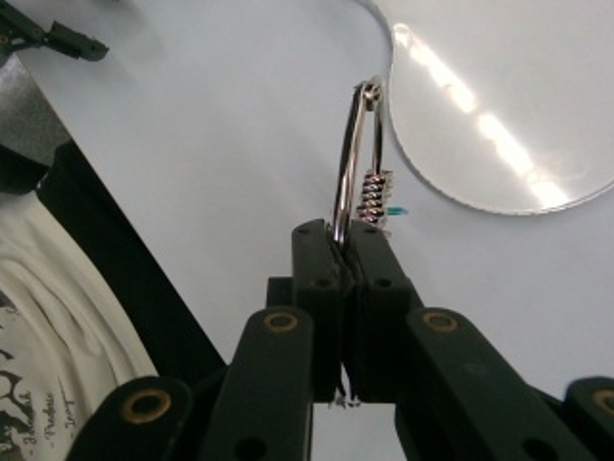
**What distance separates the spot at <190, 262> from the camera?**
35.3 cm

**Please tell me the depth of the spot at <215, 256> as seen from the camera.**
34.6 cm

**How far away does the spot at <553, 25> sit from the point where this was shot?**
26.3 cm

